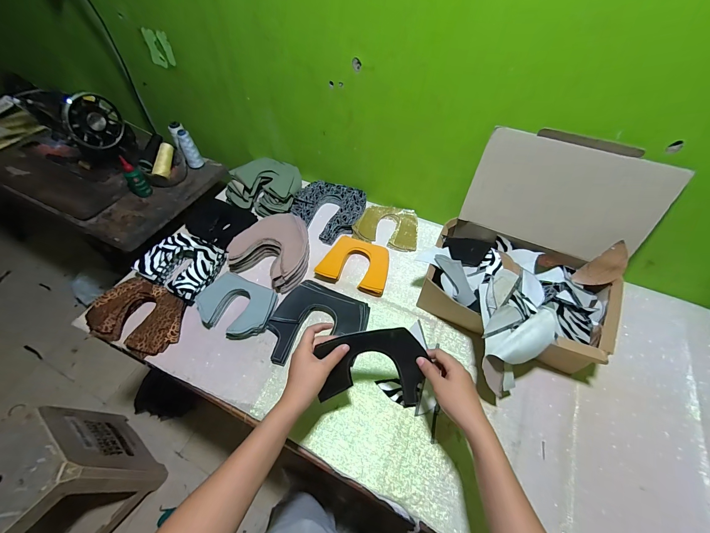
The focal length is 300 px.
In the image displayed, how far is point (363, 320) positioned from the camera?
0.615 metres

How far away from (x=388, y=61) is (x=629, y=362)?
72.4 cm

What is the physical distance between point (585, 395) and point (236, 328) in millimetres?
661

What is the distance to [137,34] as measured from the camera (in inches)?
29.55

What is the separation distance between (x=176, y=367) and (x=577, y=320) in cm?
77.0

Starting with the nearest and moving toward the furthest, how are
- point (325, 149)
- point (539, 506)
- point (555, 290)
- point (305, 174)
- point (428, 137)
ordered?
point (539, 506) < point (555, 290) < point (428, 137) < point (325, 149) < point (305, 174)

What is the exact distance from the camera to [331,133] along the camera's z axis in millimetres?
738

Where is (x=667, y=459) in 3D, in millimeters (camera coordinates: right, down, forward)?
(496, 306, 473)

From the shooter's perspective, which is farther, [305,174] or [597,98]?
[305,174]

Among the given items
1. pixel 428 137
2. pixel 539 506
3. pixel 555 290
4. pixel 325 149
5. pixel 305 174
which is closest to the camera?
pixel 539 506

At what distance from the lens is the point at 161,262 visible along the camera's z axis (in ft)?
2.178

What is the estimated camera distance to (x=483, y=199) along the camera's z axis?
620 mm

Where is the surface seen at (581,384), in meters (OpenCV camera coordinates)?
(0.418, 0.218, 0.551)

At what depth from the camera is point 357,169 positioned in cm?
78.2

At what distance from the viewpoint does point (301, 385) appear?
0.413 metres

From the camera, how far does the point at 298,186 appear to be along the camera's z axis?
81.0 centimetres

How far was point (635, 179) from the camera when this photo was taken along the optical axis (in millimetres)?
501

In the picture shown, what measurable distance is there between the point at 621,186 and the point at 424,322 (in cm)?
42.1

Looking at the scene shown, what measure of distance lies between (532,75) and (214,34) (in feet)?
2.221

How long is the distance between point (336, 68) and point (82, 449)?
1205 millimetres

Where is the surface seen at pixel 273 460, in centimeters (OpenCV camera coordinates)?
(-10.1, 23.9, 36.8)

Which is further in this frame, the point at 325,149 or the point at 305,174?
the point at 305,174

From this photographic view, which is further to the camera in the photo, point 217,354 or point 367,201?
point 367,201
